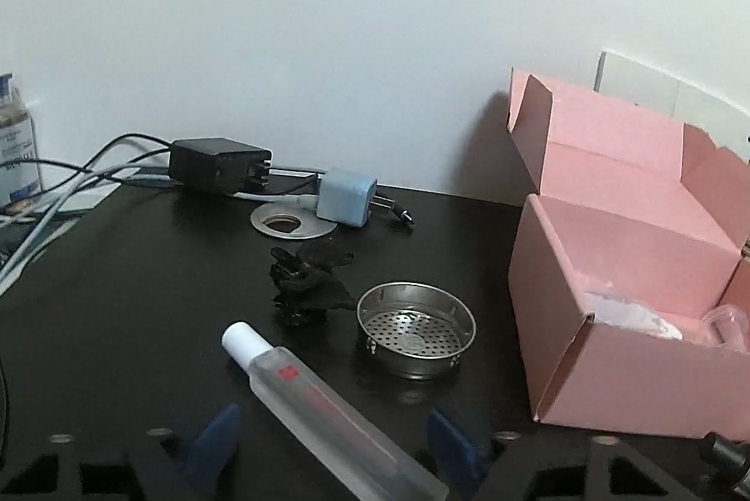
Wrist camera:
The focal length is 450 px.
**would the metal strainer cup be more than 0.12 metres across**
no

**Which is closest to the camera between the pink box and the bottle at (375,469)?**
the bottle

